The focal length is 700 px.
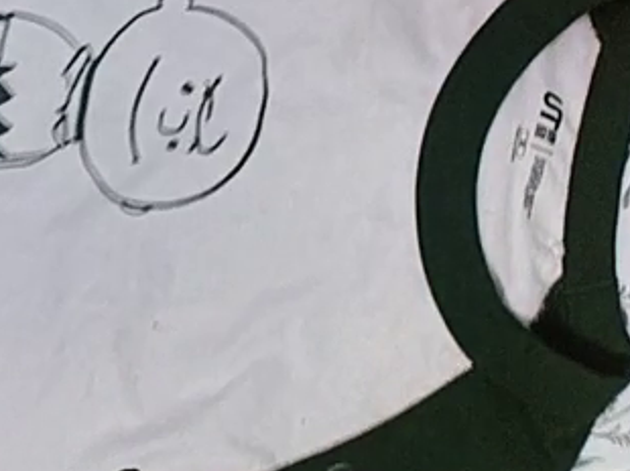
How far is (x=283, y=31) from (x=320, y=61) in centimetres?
2.1

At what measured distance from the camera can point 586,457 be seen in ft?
0.906

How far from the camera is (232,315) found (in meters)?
0.297

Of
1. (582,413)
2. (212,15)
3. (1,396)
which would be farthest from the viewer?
(1,396)

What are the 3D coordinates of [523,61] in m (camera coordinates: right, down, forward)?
(0.088, -0.070, 0.275)

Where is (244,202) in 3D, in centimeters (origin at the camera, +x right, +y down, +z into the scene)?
(-3.0, -1.4, 29.5)

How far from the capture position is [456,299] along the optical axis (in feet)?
0.922

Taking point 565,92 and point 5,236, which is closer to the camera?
point 565,92

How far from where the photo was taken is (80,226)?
0.307 meters

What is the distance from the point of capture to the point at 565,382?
27.4 centimetres

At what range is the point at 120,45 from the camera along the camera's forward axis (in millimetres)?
302

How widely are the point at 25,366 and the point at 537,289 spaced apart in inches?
9.31

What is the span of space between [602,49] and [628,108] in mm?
27

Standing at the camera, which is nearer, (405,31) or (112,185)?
(405,31)

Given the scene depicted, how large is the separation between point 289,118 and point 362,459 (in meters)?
0.149

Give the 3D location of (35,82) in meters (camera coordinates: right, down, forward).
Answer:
(-0.134, -0.072, 0.309)

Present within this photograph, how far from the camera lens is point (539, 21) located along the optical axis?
27.3 centimetres

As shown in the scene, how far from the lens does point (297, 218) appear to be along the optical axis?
292mm

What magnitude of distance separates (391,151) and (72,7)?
167 mm

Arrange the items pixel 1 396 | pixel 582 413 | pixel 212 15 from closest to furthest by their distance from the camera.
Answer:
pixel 582 413 → pixel 212 15 → pixel 1 396

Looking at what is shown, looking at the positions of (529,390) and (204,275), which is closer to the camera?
(529,390)

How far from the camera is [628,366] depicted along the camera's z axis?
0.884 feet
